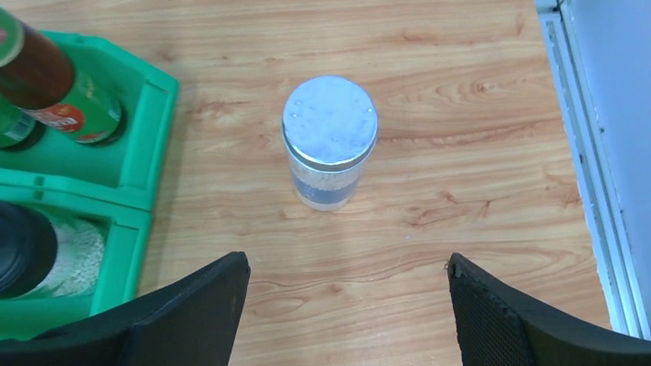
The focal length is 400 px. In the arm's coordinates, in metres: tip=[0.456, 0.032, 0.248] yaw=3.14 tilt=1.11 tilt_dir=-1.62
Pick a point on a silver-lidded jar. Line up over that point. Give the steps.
Silver-lidded jar: at (329, 116)
Spot straight below the gripper: (330, 289)
Error right in the image ≈ -0.006 m
Error up in the image ≈ 0.094 m
Image right, in the arm's axes = (cos(yaw), sin(yaw)) = (cos(3.14), sin(3.14)) = (-1.000, 0.002)
Image up, in the arm's axes = (-sin(yaw), cos(yaw)) = (-0.002, -1.000)
Move = error right × image right + error up × image up = -0.006 × (-1.000, 0.002) + 0.094 × (-0.002, -1.000) = (0.006, -0.094) m
New position = tip + move = (0.456, 0.032) + (0.006, -0.094) = (0.462, -0.062) m
Length of the move = √(0.006² + (-0.094)²) = 0.094 m
Already lined up (within 0.02 m)? 0.094 ≥ 0.02, so no
